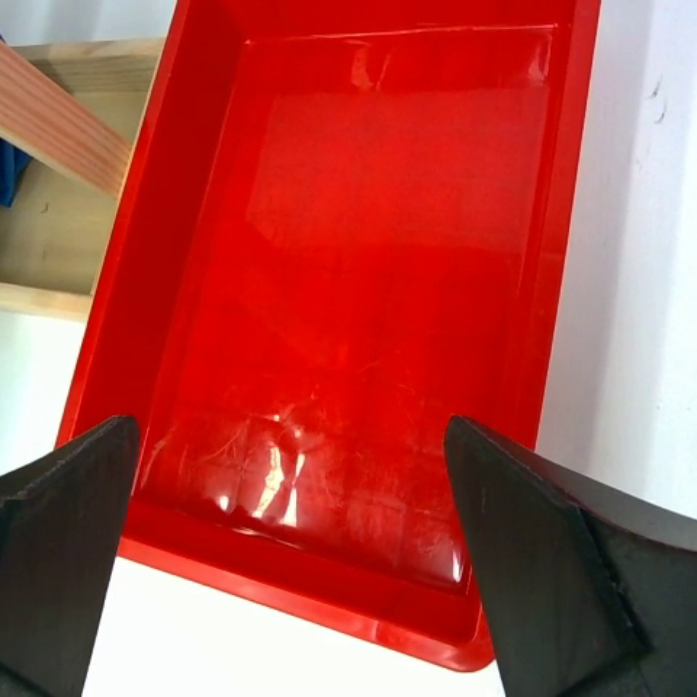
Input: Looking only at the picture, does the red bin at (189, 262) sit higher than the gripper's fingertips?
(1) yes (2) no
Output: 1
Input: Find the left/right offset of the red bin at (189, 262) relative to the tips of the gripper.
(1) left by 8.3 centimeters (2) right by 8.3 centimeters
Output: 1
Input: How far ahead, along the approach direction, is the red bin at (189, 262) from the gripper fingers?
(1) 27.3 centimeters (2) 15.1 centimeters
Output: 1
